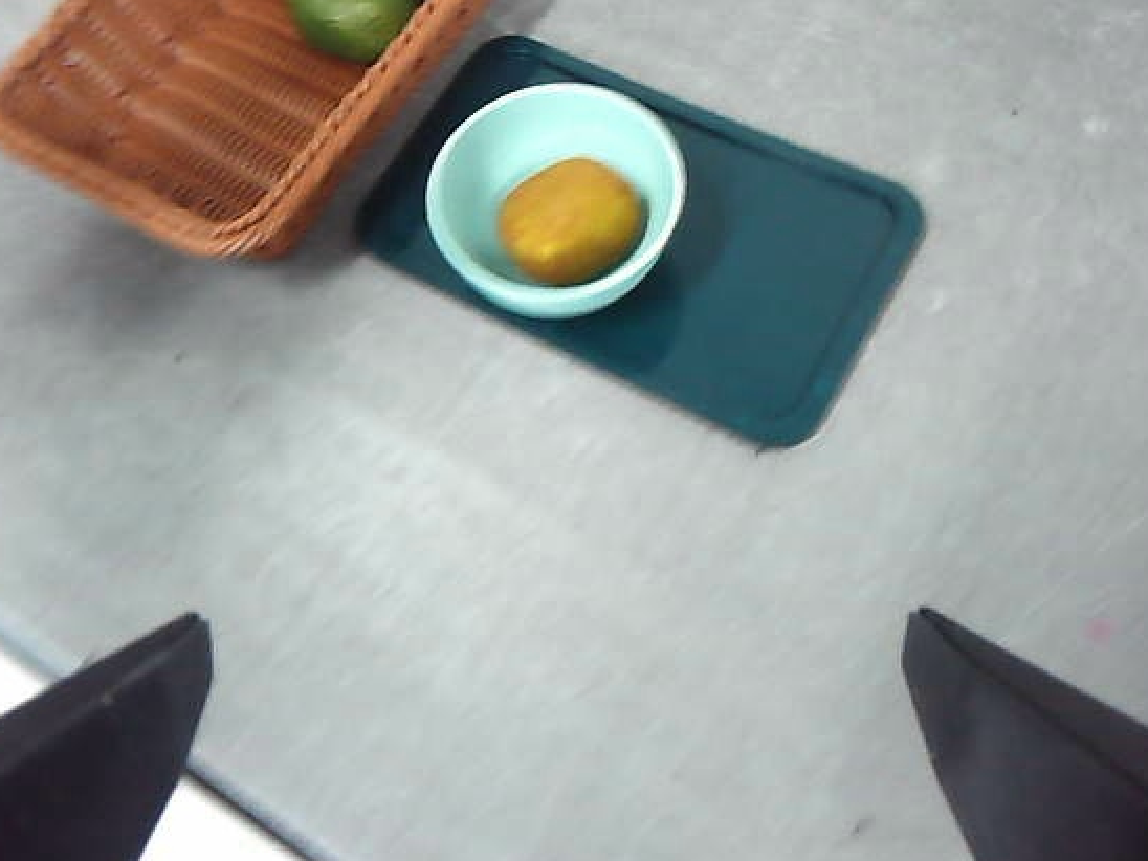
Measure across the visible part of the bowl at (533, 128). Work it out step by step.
Actual size ≈ 12.1 cm
Edges: (498, 306), (606, 91)
Size in pixels = sqrt((606 - 498)^2 + (306 - 91)^2) = 241 px
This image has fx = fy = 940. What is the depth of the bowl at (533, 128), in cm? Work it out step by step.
Distance = focal length * actual size / size in pixels = 940 * 12.1 / 241 = 47.2 cm
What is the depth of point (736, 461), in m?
0.448
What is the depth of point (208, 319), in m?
0.503
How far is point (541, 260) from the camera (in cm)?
45.1
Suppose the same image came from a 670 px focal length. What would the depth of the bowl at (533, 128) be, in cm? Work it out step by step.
Distance = focal length * actual size / size in pixels = 670 * 12.1 / 241 = 33.6 cm
